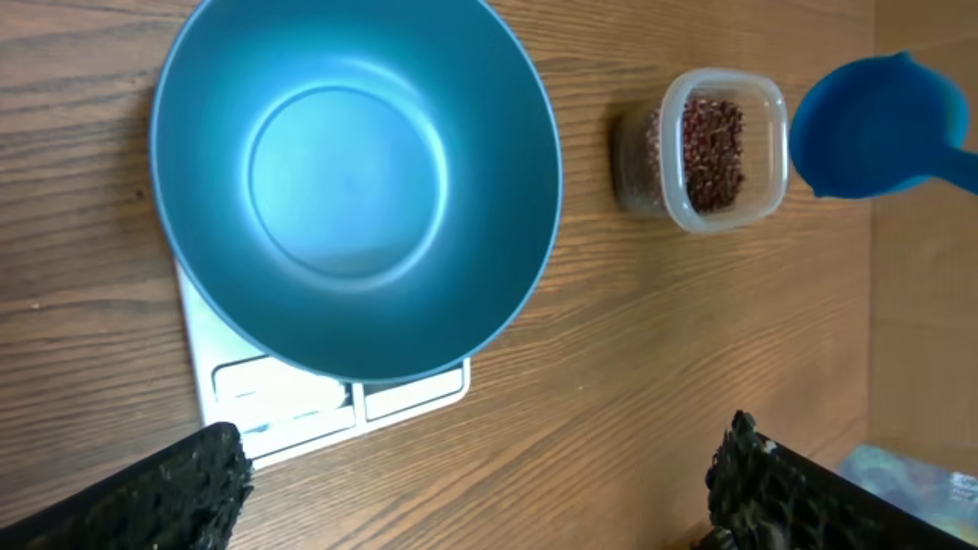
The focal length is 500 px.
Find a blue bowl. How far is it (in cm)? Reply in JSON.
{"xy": [355, 144], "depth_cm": 24.9}
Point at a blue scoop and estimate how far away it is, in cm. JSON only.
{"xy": [880, 116], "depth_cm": 30.6}
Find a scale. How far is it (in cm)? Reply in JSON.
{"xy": [297, 411], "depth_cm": 26.3}
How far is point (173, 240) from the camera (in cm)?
15.3
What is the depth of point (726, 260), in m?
0.520
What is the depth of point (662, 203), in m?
0.369
